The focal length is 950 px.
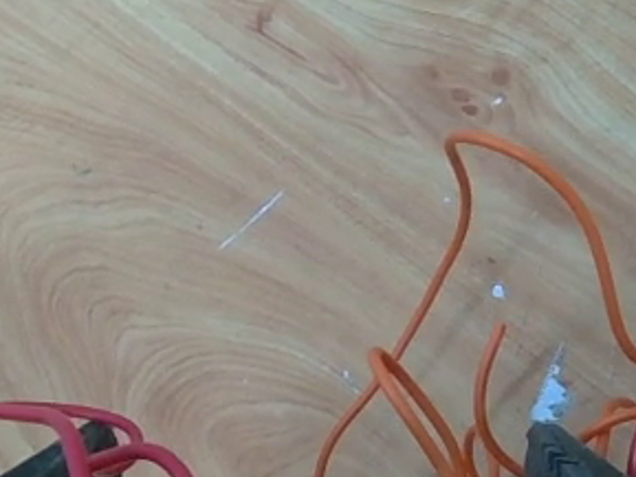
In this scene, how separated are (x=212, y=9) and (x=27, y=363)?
11.8 cm

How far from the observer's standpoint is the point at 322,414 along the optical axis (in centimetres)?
21.7

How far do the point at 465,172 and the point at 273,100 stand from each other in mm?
64

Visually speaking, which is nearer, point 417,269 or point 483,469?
point 483,469

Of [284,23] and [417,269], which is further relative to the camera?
[284,23]

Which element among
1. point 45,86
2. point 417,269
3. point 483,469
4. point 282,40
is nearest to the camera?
point 483,469

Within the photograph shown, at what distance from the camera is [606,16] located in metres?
0.235

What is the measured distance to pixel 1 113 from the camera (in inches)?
12.35

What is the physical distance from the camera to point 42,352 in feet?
0.855

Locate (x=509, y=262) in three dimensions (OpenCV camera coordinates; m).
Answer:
(0.044, 0.006, 0.215)

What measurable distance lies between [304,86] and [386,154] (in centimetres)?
3.6

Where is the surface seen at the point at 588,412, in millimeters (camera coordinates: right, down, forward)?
(56, 36, 192)

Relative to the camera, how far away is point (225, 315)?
0.241 m

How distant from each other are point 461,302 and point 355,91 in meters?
0.071

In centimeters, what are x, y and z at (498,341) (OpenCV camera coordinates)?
(4.0, 2.3, 20.7)

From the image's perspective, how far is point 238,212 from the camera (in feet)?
0.836

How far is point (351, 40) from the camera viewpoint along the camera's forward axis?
0.872ft

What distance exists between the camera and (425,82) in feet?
0.814

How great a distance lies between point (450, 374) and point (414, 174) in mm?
54

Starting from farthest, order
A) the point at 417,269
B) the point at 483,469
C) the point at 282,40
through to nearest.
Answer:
the point at 282,40 → the point at 417,269 → the point at 483,469

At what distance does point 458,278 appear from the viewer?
21.9 cm
